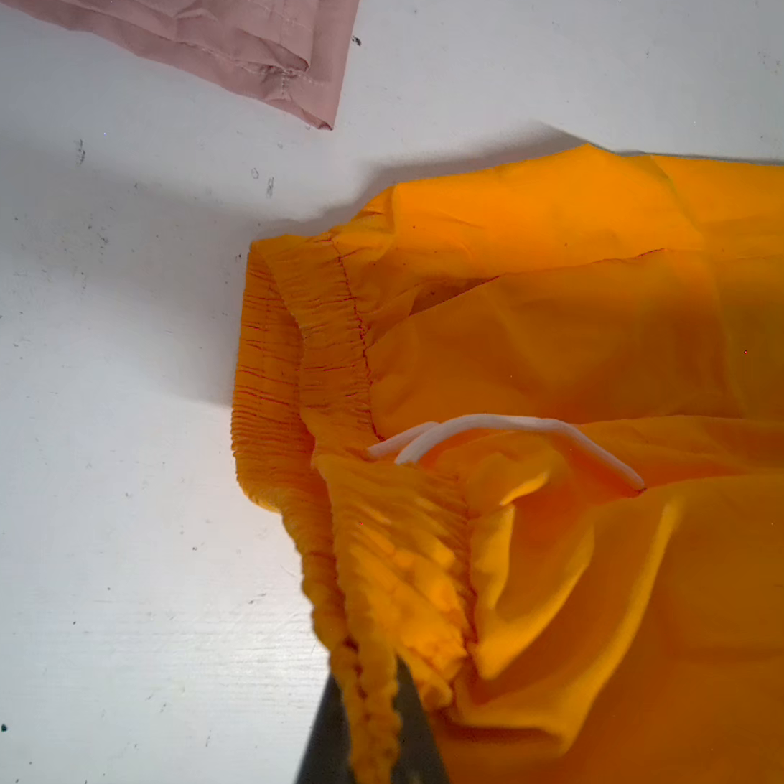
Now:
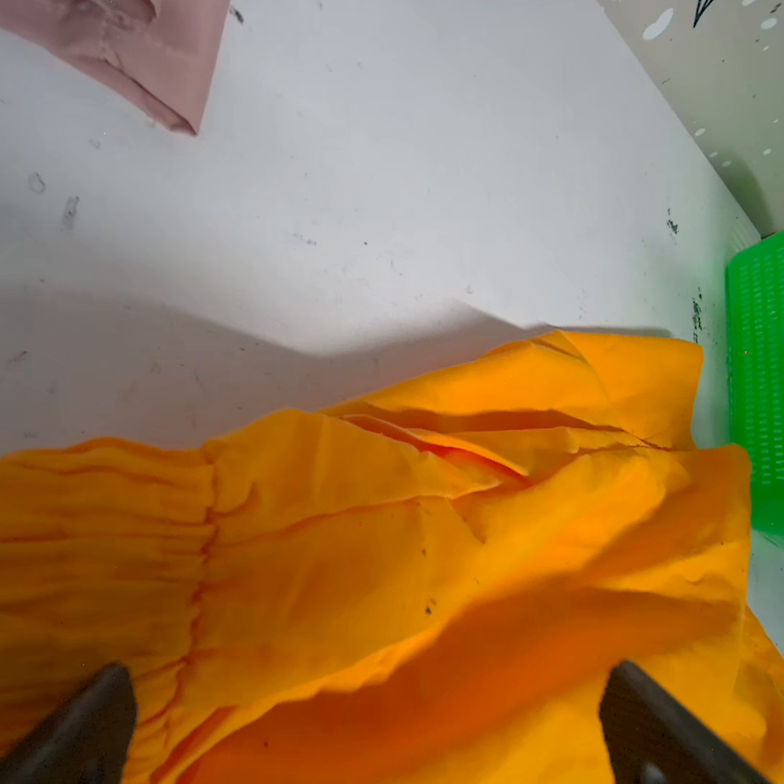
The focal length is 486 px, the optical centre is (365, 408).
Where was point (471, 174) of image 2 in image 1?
[543, 110]
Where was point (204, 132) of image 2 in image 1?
[337, 125]
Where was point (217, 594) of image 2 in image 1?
[341, 372]
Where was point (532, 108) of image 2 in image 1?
[618, 33]
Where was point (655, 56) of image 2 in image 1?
out of view
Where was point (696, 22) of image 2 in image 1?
out of view
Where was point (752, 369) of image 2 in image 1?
out of view
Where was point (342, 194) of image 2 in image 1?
[429, 148]
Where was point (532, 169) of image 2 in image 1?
[612, 92]
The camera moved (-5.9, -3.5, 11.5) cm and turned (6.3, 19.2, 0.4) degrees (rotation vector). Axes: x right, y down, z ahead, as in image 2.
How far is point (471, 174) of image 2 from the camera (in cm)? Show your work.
Same point in image 1: (543, 110)
Lens distortion: small, but non-square pixels can throw off triangulation
Depth ≈ 28.1 cm
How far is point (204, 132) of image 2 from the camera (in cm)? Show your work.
Same point in image 1: (337, 125)
Lens distortion: small, but non-square pixels can throw off triangulation
Depth ≈ 17.9 cm
